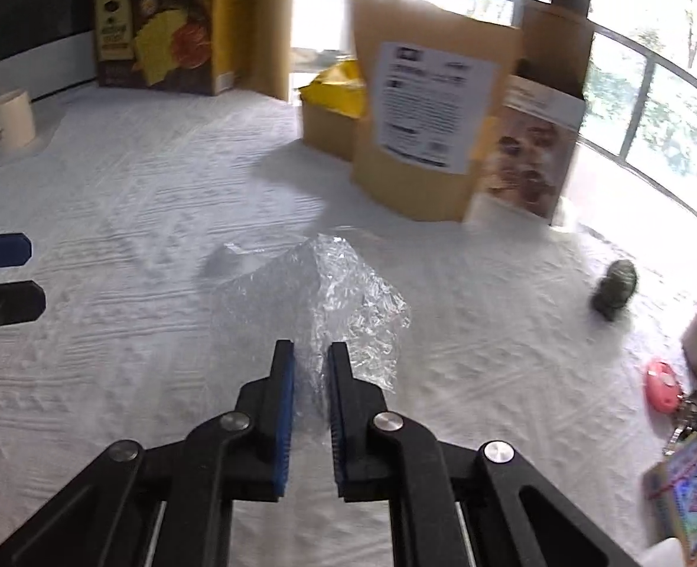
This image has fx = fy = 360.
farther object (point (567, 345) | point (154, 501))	Point (567, 345)
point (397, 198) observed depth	0.312 m
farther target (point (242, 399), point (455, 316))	Point (455, 316)
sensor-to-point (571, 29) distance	0.252 m
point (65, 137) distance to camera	0.371 m
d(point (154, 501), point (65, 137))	0.537 m
